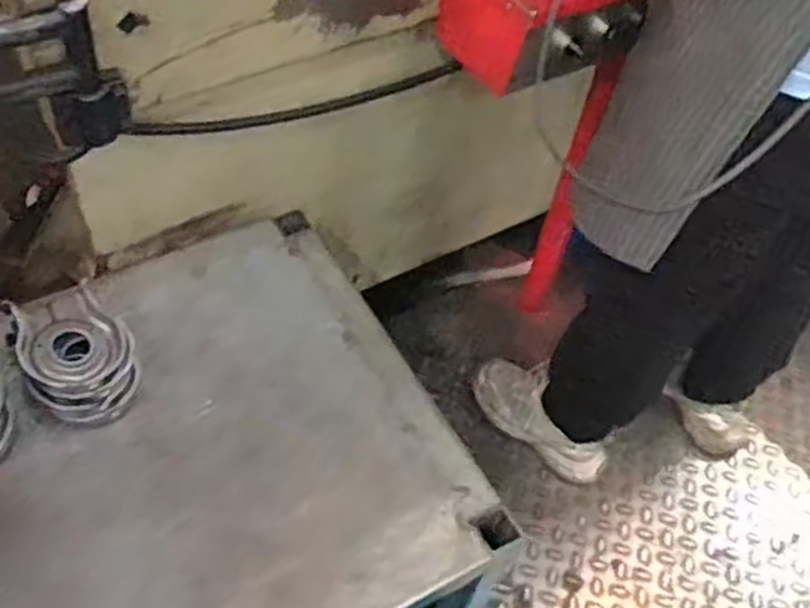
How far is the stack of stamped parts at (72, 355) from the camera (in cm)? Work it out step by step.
Opposite edges: (63, 290), (98, 426)
Physical span ≈ 14.9 cm
Apparent span = √((98 - 63)² + (426 - 290)²) = 140 px
Focal length ≈ 790 px
Depth = focal length · physical span / apparent span = 790 · 14.9 / 140 = 84.1 cm
